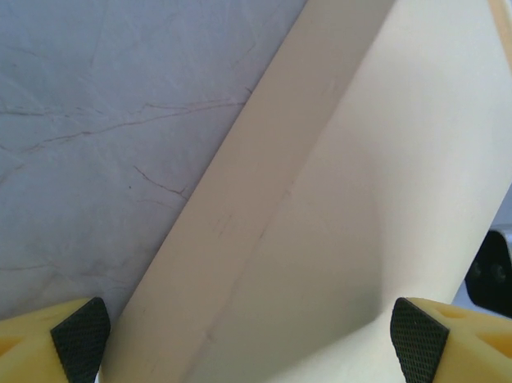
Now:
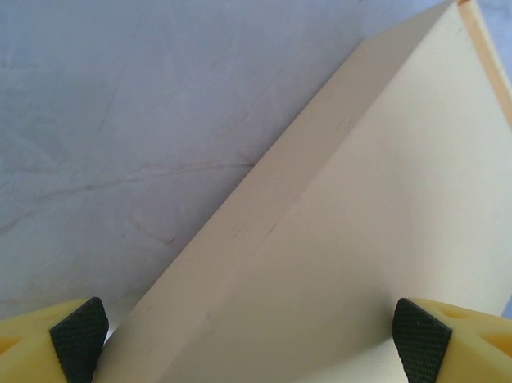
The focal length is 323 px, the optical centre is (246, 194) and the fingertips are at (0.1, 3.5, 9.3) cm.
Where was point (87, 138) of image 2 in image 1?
[77, 73]
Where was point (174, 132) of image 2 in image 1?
[177, 64]
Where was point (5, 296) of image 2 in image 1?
[4, 263]
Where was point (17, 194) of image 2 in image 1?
[3, 142]
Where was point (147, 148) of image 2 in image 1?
[148, 84]
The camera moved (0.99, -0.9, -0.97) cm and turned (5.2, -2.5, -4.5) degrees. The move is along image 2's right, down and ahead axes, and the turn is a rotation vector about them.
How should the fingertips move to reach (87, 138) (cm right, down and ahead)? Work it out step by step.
Same point in image 1: (77, 73)
Lens distortion: small
Without the rotation = (77, 73) rotated by (-5.2, 2.5, 4.5) degrees = (108, 96)
Disparity in y = 96 − 138 = -42 px
Pixels from centre = 96 − 194 = -98 px
Depth = (focal length × move down − pixels from centre × move ahead) / disparity = (323 × (-0.9) − (-98) × (-0.97)) / (-42) = (-290.7 − 95.06) / (-42) = -385.76 / (-42) = 9.2 cm
Right of the camera = (x − centre x) × depth / focal length = (87 − 246) × 9.2 / 323 = -4.5 cm
Down from the camera = (y − centre y) × depth / focal length = (138 − 194) × 9.2 / 323 = -1.6 cm
Offset = (right, down, depth) − fingertips = (-4.5, -1.6, 9.2) − (0.1, 3.5, 9.3) = (-4.6, -5.1, -0.1) cm
Would the fingertips close on that exact spot? no
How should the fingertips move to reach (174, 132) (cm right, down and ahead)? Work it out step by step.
Same point in image 1: (177, 64)
Lens distortion: small
Without the rotation = (177, 64) rotated by (-5.2, 2.5, 4.5) degrees = (202, 94)
Disparity in y = 94 − 132 = -38 px
Pixels from centre = 94 − 194 = -100 px
Depth = (focal length × move down − pixels from centre × move ahead) / disparity = (323 × (-0.9) − (-100) × (-0.97)) / (-38) = (-290.7 − 97) / (-38) = -387.7 / (-38) = 10.2 cm
Right of the camera = (x − centre x) × depth / focal length = (174 − 246) × 10.2 / 323 = -2.3 cm
Down from the camera = (y − centre y) × depth / focal length = (132 − 194) × 10.2 / 323 = -2.0 cm
Offset = (right, down, depth) − fingertips = (-2.3, -2.0, 10.2) − (0.1, 3.5, 9.3) = (-2.4, -5.5, 0.9) cm
Would the fingertips close on that exact spot? no
